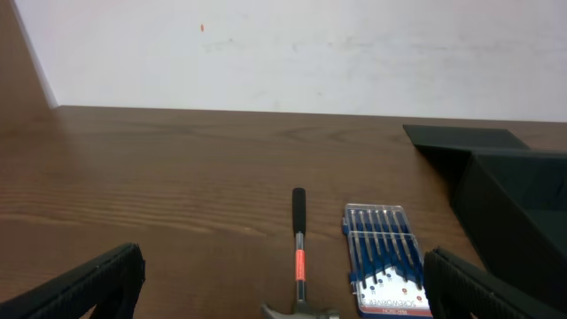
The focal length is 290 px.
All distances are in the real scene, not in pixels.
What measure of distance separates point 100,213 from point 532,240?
44.6 centimetres

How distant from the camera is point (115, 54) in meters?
0.577

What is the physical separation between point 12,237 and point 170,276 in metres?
0.201

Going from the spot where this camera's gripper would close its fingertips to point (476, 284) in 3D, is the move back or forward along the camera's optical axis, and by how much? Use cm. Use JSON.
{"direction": "back", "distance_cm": 2.5}

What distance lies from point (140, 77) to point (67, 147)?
0.648 feet

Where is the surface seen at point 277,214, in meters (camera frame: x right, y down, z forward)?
(-0.010, 0.068, 0.354)

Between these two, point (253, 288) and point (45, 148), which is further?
point (45, 148)

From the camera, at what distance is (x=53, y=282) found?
0.066 m

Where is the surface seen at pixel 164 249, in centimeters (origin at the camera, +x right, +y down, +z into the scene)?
(-13.1, 9.7, 30.9)

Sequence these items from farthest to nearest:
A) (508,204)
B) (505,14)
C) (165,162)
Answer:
(505,14)
(165,162)
(508,204)

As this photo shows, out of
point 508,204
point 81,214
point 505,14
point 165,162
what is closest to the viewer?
point 508,204

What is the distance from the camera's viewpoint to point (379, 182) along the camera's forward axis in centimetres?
41.0

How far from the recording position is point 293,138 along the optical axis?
522 millimetres

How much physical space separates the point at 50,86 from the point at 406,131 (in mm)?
757

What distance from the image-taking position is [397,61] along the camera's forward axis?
0.539 meters

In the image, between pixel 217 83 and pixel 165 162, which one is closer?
pixel 165 162

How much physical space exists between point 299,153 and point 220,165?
13.0cm

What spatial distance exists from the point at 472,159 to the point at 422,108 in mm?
290

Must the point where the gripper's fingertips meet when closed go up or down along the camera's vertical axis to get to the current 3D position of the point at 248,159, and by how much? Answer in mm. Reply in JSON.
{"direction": "up", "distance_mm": 35}

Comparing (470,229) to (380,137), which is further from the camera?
(380,137)

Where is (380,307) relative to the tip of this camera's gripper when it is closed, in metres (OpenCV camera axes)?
(0.084, 0.095, 0.155)

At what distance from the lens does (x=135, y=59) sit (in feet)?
1.899

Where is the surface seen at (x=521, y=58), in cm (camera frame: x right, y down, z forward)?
(43.0, -18.6, 52.0)

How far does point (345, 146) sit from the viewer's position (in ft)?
1.630

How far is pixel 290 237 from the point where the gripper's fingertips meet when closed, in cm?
23.5

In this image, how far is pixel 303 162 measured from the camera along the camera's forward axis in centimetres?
45.6

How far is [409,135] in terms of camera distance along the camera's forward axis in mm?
528
